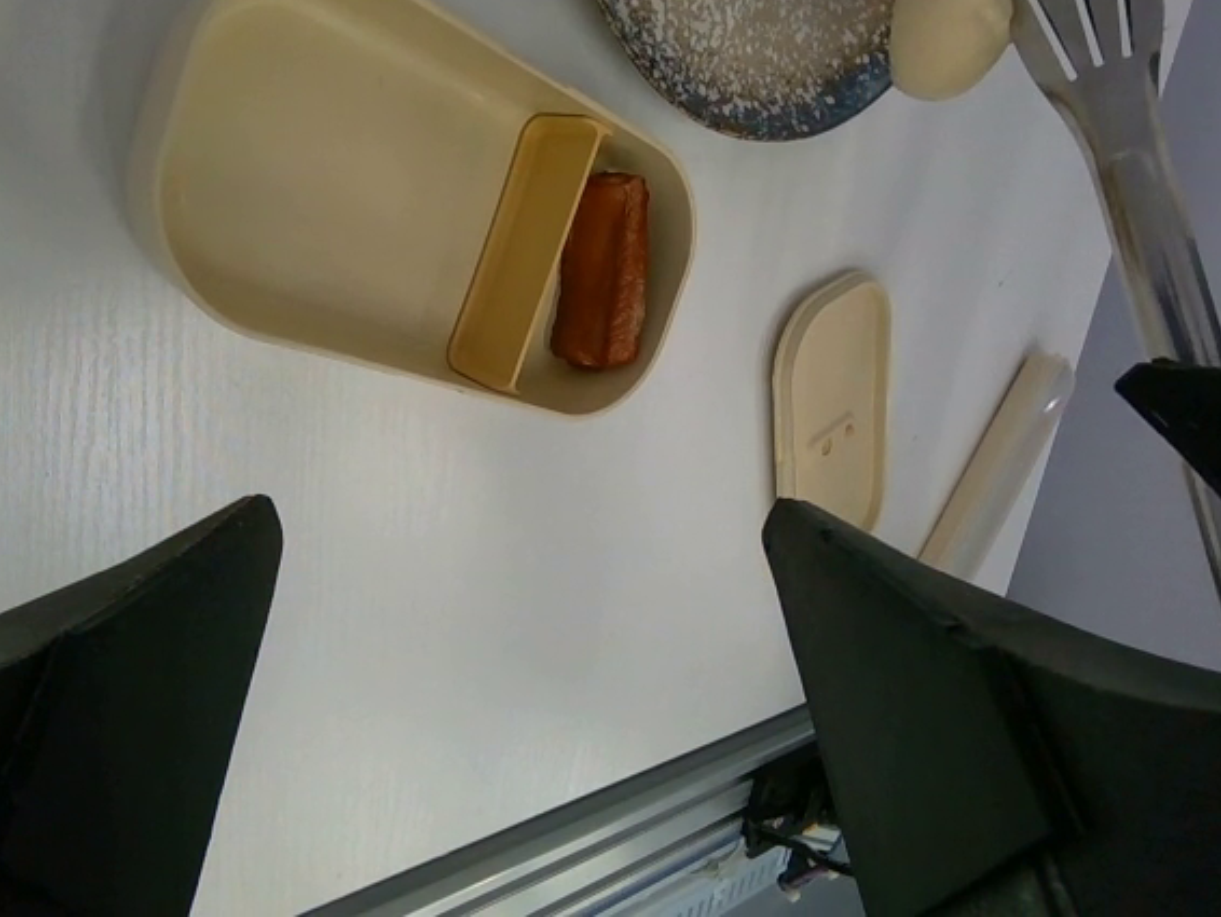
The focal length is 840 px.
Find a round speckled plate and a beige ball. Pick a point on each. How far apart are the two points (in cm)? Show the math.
Round speckled plate: pixel (758, 42), depth ≈ 35.2 cm
Beige ball: pixel (954, 9), depth ≈ 28.6 cm
Offset across the image ≈ 5.3 cm
Depth offset = 35.2 − 28.6 = 6.6 cm
Total distance = √(offset across the image² + depth offset²) = √(5.3² + 6.6²) = 8.5 cm
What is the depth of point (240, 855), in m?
0.321
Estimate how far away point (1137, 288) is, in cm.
28.6
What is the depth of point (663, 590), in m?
0.433
